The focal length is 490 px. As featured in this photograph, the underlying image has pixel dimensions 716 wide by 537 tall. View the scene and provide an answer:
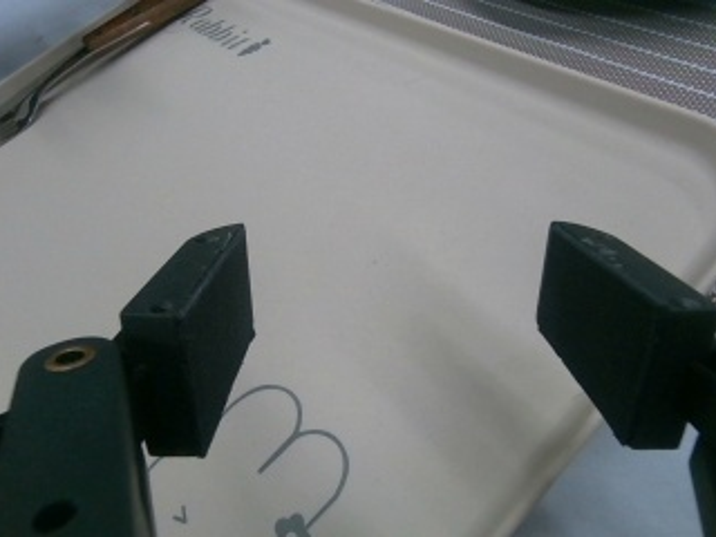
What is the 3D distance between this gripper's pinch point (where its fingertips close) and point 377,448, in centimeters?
5.5

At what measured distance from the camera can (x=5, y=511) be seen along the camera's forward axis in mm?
48

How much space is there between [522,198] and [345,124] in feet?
0.29

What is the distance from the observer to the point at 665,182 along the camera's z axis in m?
0.17

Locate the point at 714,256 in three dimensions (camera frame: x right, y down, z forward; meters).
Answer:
(0.104, -0.004, 0.140)

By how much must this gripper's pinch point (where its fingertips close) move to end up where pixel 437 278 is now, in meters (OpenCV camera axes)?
(0.018, -0.003, 0.055)

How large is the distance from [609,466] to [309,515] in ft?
0.27

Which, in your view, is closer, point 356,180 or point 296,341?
point 296,341

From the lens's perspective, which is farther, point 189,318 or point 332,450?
point 332,450

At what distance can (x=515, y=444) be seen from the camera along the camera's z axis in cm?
13.3

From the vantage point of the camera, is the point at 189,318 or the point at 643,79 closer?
the point at 189,318

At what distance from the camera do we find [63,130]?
28.3cm

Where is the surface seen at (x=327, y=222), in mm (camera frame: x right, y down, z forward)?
(-12, -18, 193)

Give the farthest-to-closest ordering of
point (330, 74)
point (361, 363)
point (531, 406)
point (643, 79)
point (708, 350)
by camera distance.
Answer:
1. point (330, 74)
2. point (643, 79)
3. point (361, 363)
4. point (531, 406)
5. point (708, 350)

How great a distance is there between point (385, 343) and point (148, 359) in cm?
9.5

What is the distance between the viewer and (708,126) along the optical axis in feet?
0.52

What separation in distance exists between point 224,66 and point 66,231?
12.5 centimetres

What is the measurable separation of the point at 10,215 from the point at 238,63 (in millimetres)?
144

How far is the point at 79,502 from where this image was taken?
4.9 centimetres

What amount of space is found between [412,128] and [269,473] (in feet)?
0.48

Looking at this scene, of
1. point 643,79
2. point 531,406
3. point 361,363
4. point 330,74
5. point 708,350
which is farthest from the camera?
point 330,74

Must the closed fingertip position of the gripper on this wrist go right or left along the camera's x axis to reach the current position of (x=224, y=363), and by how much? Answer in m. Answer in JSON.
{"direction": "left", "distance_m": 0.034}

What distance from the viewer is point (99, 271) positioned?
0.21 metres

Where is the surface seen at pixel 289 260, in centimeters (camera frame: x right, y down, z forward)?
(-2.6, -0.3, 18.8)

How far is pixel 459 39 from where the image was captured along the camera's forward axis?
0.22m

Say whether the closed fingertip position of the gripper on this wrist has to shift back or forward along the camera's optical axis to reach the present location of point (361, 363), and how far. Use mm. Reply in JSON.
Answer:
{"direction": "forward", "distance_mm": 45}

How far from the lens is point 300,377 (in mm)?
160
